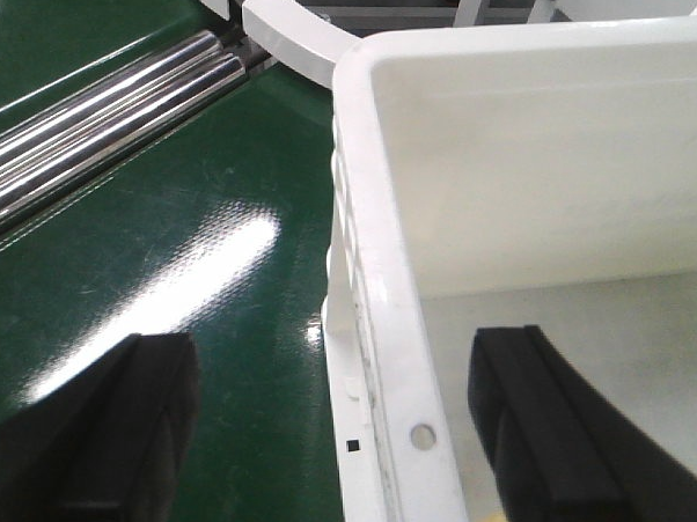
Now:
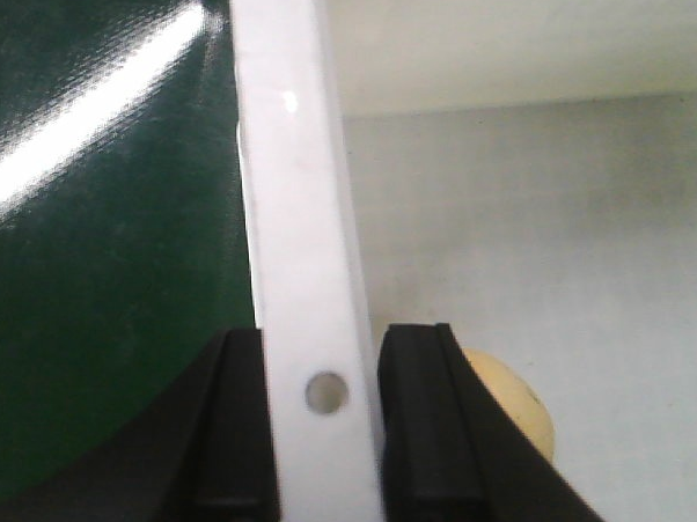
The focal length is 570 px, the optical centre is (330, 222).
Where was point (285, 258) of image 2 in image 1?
[393, 370]
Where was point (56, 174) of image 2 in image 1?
hidden
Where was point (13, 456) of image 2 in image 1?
out of view
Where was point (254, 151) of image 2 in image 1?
[371, 310]
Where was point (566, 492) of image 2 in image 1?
on the gripper
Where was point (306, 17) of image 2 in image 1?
[396, 238]
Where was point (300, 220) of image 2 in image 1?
[400, 348]
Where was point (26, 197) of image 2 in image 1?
hidden
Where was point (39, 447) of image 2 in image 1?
out of view
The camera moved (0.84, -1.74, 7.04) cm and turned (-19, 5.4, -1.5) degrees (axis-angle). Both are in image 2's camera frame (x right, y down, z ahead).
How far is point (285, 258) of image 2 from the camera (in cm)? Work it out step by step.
Same point in image 1: (393, 370)
Lens distortion: small
Without the rotation = (393, 370) rotated by (19, -5.4, 1.5) degrees = (336, 178)
Parallax in y = 178 - 258 = -80 px
Pixels from centre = 178 - 222 = -44 px
Depth = (focal length * move down - pixels from centre * move ahead) / parallax = (570 * (-1.74) - (-44) * 7.04) / (-80) = (-991.8 - (-309.76)) / (-80) = -682.04 / (-80) = 8.5 cm
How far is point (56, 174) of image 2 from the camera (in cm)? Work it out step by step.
Same point in image 1: hidden, so can't triangulate
Estimated depth ≈ 30.7 cm
